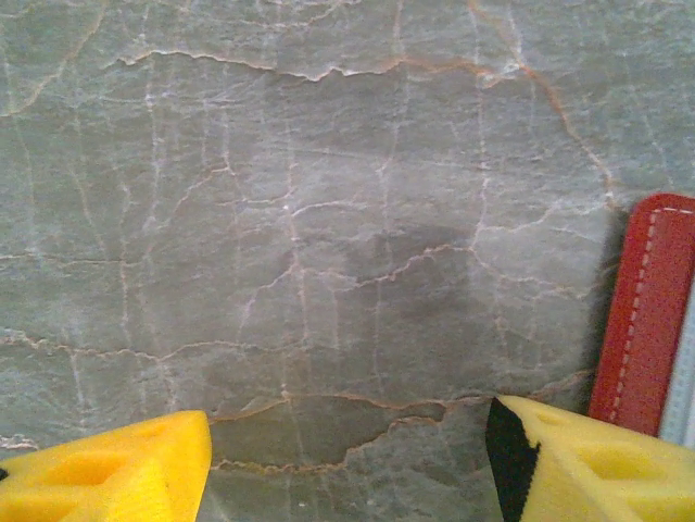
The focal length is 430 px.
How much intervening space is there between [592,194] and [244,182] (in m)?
0.08

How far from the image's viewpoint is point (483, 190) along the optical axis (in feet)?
0.32

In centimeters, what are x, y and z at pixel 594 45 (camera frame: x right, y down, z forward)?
(5.7, -4.9, 9.5)

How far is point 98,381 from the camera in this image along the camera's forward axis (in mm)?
109

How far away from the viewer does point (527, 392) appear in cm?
9.5

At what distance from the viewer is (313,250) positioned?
10.2 centimetres

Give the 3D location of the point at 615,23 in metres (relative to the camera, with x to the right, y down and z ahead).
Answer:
(0.061, -0.053, 0.095)

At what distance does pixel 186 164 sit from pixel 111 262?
0.105 ft

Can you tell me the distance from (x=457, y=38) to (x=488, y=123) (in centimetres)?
2.1

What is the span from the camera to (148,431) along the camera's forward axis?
8.0 cm

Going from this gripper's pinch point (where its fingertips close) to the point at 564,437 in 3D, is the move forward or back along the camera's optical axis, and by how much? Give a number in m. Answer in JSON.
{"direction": "back", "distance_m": 0.023}

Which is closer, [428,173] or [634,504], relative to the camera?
[634,504]

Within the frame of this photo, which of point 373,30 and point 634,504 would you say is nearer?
point 634,504

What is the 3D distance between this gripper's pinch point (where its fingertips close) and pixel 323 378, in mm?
12

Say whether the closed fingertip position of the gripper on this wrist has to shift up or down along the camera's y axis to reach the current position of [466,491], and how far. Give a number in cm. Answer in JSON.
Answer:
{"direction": "down", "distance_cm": 1.7}

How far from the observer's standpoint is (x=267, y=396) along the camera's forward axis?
0.10 metres

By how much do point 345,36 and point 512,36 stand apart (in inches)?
1.52

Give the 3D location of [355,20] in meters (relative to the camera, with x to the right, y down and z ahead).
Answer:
(0.003, -0.058, 0.103)

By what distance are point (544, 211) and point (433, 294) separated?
3.1 centimetres

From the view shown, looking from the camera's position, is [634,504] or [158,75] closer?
[634,504]

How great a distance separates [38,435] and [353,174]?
106mm

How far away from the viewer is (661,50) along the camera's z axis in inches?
3.66

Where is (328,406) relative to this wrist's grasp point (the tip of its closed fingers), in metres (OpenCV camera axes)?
(-0.004, -0.001, 0.007)

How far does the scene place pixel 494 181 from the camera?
9.7 centimetres

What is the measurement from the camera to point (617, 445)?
69 mm
